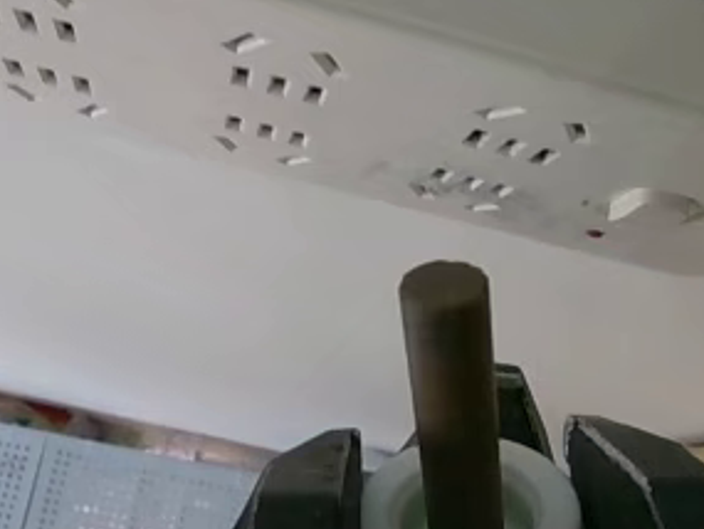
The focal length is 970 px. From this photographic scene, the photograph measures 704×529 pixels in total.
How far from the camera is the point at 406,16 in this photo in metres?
0.133

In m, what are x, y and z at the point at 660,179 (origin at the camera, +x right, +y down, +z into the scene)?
(0.053, -0.014, 0.165)

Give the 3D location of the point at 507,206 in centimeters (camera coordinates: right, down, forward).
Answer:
(3.2, -1.1, 19.7)

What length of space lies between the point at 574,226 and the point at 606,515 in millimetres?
124

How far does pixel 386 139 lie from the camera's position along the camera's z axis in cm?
17.5

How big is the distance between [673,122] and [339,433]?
78 mm

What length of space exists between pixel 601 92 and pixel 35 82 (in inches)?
4.03

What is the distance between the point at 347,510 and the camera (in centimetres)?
7.9

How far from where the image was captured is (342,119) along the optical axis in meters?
0.170

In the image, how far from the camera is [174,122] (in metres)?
0.188

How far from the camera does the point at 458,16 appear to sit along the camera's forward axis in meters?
0.133

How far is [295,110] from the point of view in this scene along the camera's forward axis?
0.169m

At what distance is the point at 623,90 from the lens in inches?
5.40

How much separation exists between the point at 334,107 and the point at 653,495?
0.339 ft

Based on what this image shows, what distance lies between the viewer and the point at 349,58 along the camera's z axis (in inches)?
5.69

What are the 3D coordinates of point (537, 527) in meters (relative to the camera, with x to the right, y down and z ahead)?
(0.017, 0.024, 0.085)

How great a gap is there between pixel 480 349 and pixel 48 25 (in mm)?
103
